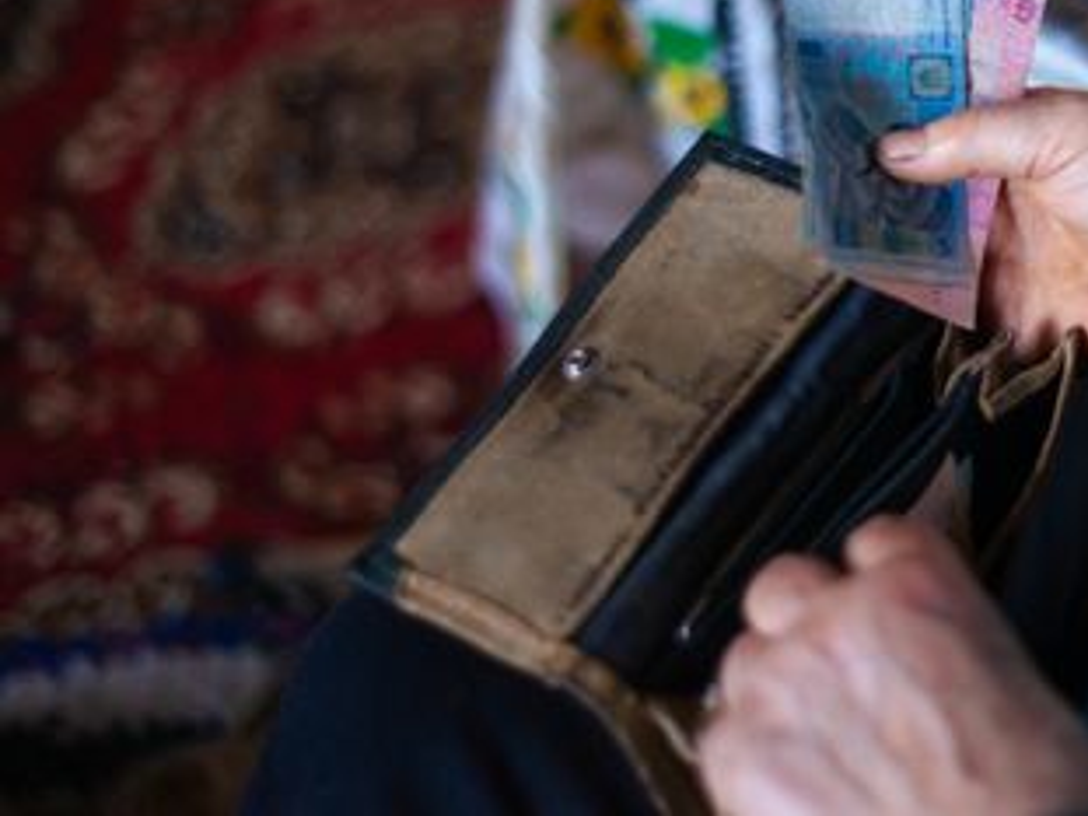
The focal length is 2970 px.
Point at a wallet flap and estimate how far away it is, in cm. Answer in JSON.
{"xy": [620, 397], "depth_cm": 96.0}
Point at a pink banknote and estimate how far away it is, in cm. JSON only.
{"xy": [988, 85], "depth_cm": 102.6}
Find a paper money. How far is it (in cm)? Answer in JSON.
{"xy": [893, 78], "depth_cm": 102.1}
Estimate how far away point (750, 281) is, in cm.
99.4
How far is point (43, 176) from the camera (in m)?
1.733
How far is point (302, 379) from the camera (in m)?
1.619
